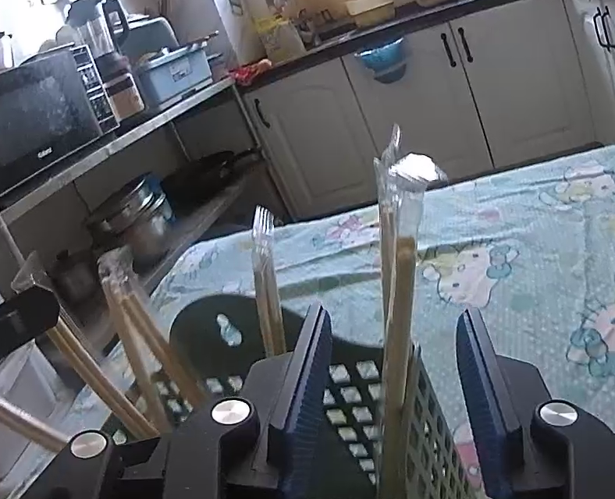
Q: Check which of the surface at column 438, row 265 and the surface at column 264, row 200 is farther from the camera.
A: the surface at column 264, row 200
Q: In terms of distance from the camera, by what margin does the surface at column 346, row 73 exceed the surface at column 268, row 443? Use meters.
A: 1.57 m
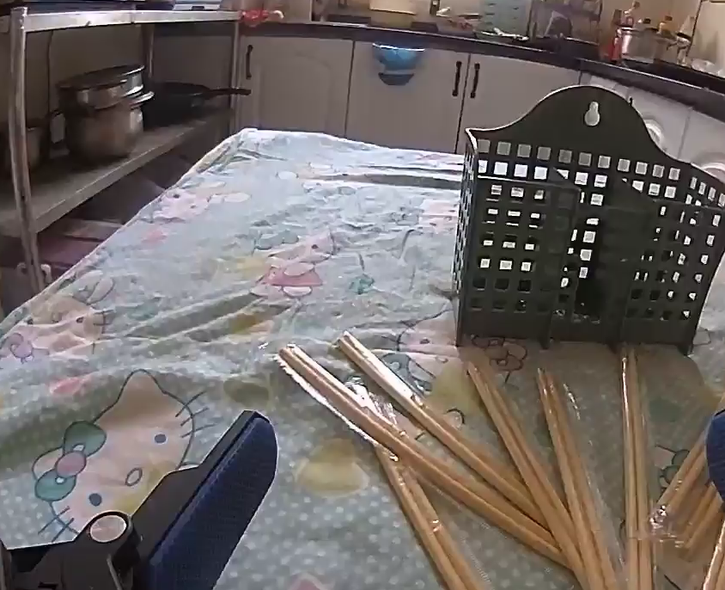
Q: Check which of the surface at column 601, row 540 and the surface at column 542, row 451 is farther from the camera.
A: the surface at column 542, row 451
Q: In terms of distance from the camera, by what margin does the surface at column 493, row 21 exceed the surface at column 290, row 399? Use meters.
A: 1.80 m
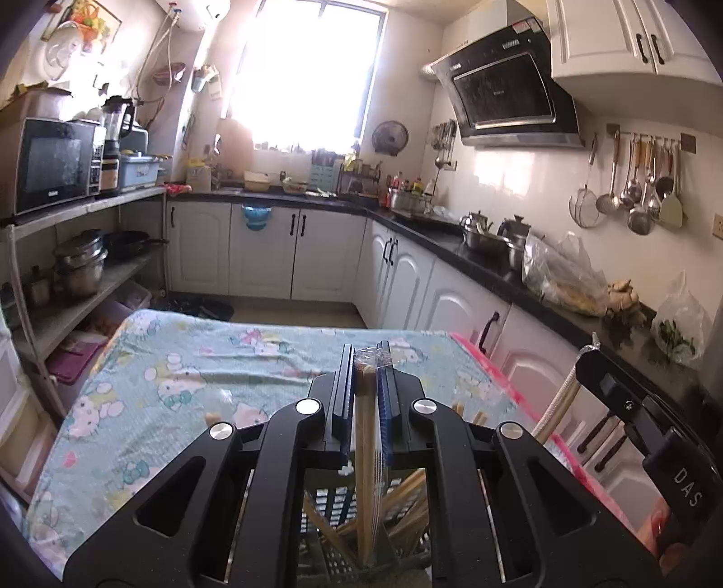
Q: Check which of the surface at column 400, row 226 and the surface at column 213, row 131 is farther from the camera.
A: the surface at column 213, row 131
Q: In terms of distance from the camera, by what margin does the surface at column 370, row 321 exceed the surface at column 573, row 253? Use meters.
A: 1.07 m
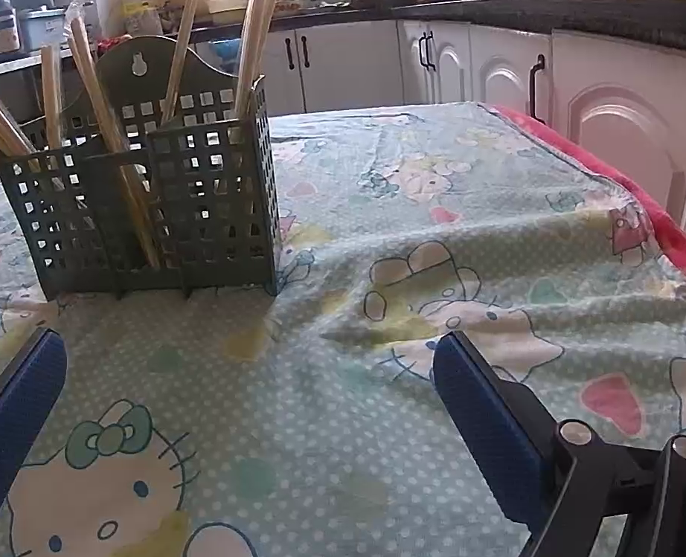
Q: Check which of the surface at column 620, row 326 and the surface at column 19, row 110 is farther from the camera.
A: the surface at column 19, row 110
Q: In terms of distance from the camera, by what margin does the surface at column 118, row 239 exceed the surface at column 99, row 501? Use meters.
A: 0.11 m
